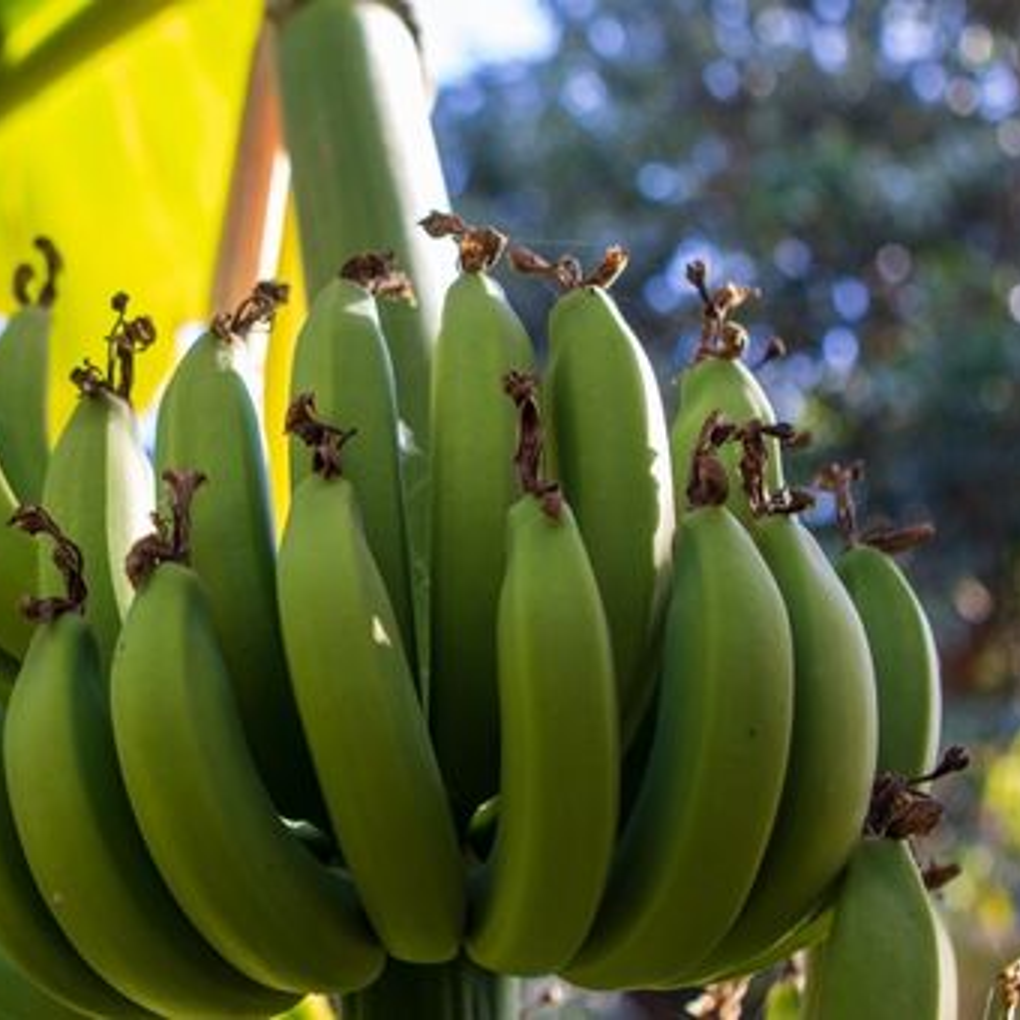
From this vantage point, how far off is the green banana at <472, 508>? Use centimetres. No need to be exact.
It's about 82 centimetres away.
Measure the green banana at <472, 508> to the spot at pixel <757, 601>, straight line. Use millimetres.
Looks like 81 millimetres.
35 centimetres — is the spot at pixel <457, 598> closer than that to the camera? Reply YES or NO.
NO.
